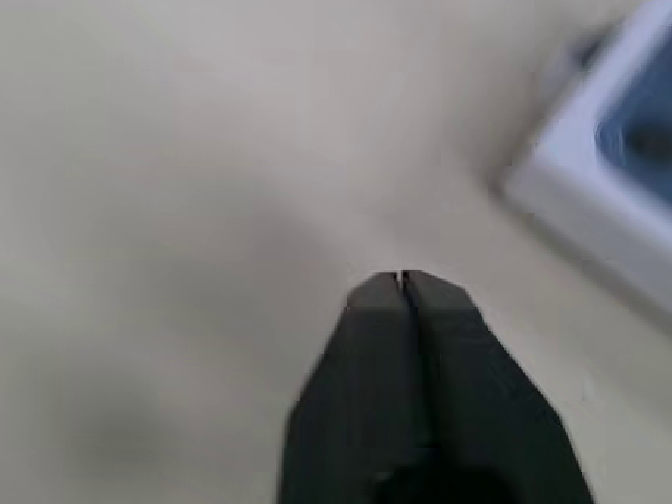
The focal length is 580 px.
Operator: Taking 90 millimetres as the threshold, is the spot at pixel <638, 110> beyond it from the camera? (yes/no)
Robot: yes
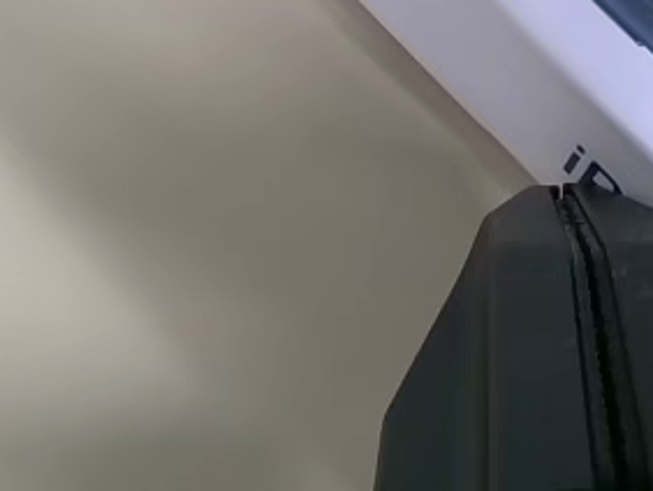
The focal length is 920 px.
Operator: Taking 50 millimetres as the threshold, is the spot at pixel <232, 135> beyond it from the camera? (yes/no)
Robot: yes
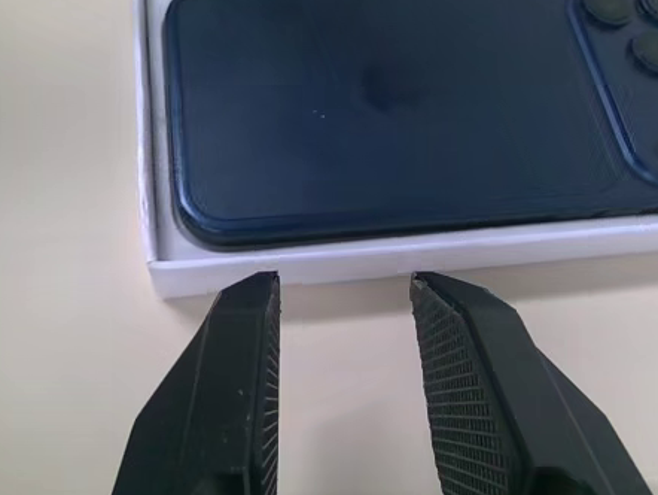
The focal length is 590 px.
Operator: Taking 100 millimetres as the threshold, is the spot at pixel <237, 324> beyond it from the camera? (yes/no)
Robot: no
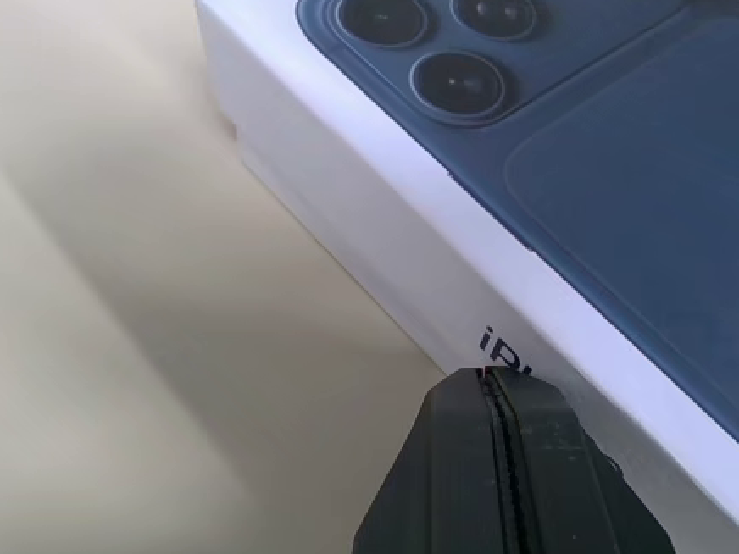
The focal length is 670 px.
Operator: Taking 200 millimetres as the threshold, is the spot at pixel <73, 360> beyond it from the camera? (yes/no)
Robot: no
